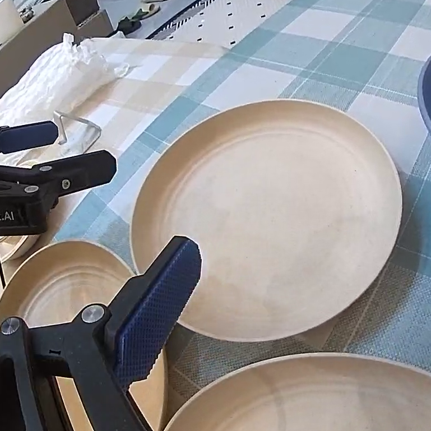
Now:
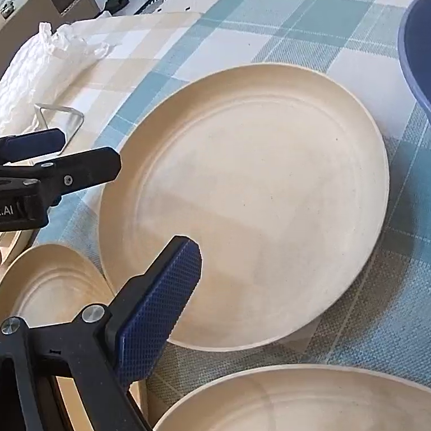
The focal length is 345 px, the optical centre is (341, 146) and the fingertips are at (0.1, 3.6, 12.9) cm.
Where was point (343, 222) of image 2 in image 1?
[358, 239]
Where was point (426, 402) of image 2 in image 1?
out of view
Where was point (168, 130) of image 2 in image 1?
[200, 151]
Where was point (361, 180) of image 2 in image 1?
[376, 204]
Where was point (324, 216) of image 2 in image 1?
[342, 233]
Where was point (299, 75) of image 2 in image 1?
[321, 112]
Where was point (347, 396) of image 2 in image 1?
[355, 387]
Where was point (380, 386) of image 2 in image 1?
[387, 376]
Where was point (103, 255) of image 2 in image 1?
[134, 255]
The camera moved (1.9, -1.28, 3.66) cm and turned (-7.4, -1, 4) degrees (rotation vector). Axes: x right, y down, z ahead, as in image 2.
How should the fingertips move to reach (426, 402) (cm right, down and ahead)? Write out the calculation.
Same point in image 1: out of view, so can't triangulate
Depth by eye ≈ 12.7 cm
Right of the camera ≈ 4.1 cm
Down from the camera ≈ 12.2 cm
Offset = (right, down, depth) - fingertips = (4.1, 12.2, 12.7) - (0.1, 3.6, 12.9) = (4.0, 8.6, -0.2) cm
Between the fingers? no
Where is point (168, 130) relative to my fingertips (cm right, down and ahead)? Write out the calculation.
Same point in image 1: (200, 151)
Lens distortion: too large to triangulate
Depth by eye ≈ 25.3 cm
Right of the camera ≈ -13.9 cm
Down from the camera ≈ -1.3 cm
Offset = (right, down, depth) - fingertips = (-13.9, -1.3, 25.3) - (0.1, 3.6, 12.9) = (-14.0, -4.9, 12.4) cm
Between the fingers? no
